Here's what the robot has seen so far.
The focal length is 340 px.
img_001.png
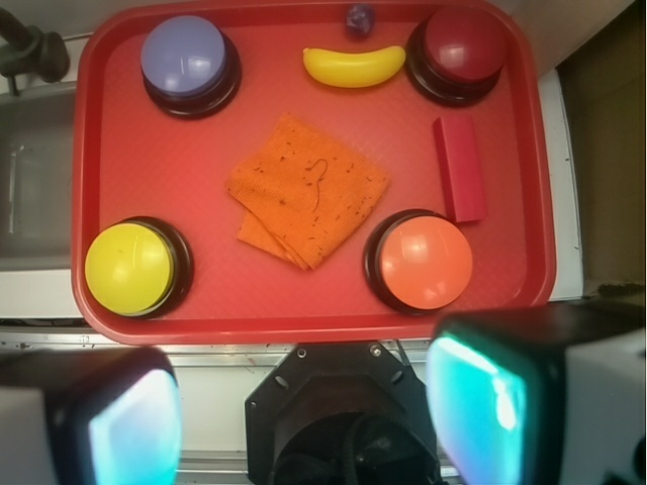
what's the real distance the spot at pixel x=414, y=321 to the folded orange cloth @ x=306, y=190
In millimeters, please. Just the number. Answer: 147
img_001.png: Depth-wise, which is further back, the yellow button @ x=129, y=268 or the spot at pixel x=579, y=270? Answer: spot at pixel x=579, y=270
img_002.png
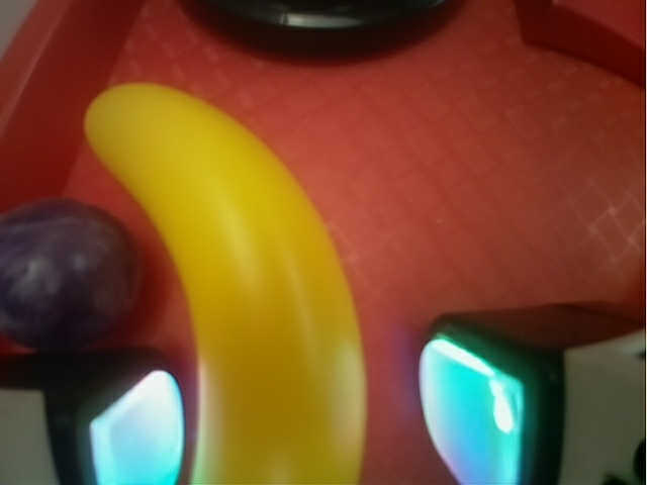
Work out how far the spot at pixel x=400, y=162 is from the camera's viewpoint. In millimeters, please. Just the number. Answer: 95
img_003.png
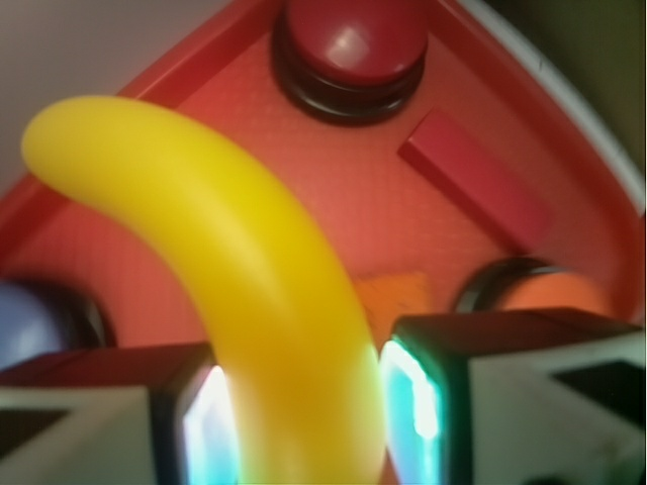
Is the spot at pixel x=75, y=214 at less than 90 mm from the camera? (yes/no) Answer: No
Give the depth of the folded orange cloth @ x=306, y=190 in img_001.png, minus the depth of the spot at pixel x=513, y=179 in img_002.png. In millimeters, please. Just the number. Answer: 197
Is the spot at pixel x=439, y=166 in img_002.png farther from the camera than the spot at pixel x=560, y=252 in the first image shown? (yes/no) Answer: No
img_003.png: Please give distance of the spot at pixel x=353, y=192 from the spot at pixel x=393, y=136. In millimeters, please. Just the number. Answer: 42
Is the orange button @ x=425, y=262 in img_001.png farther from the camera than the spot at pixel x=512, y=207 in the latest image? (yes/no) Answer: Yes
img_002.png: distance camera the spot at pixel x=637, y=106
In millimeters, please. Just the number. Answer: 96
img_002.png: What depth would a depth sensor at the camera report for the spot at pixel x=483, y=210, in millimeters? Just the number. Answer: 93
